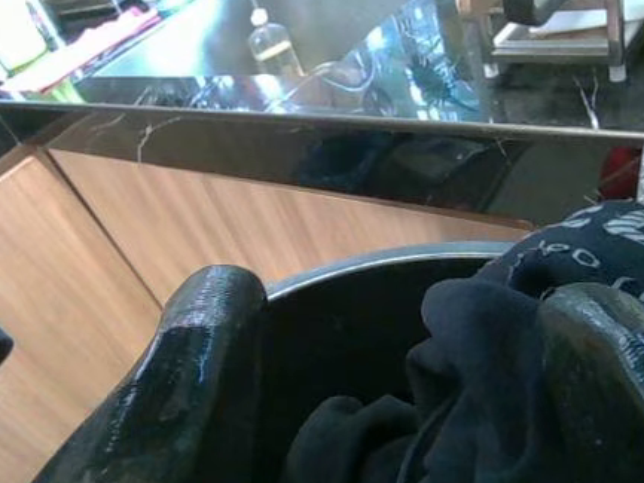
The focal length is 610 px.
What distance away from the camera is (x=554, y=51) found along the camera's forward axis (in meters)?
0.49

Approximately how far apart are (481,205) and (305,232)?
293 mm

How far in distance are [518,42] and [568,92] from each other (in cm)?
8.0

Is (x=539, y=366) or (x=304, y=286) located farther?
(x=304, y=286)

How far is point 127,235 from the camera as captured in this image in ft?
4.08

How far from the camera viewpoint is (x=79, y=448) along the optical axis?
64mm

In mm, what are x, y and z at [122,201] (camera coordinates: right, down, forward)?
(-365, -74, 1130)

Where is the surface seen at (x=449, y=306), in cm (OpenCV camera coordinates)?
(3.1, 1.6, 14.4)

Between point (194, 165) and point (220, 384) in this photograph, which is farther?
point (194, 165)

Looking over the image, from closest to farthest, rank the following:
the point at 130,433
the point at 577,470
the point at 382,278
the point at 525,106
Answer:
the point at 130,433 → the point at 577,470 → the point at 382,278 → the point at 525,106

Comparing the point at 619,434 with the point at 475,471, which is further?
the point at 475,471

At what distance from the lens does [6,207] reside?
1.18 m

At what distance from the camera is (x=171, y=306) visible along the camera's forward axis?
0.289 feet

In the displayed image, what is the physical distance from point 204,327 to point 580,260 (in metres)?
0.11

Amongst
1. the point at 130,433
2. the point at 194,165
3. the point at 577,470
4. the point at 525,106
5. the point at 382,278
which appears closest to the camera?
the point at 130,433

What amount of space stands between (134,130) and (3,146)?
1.333 ft

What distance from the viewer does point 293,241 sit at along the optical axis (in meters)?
0.79

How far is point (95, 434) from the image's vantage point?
0.06 metres

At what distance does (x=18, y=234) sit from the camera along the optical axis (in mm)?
1208

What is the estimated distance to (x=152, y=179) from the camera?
97.7 cm

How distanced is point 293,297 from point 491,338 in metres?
0.14

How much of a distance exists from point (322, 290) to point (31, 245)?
1.13 m

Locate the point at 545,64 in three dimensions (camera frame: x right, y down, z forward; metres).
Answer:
(0.192, -0.152, 0.509)
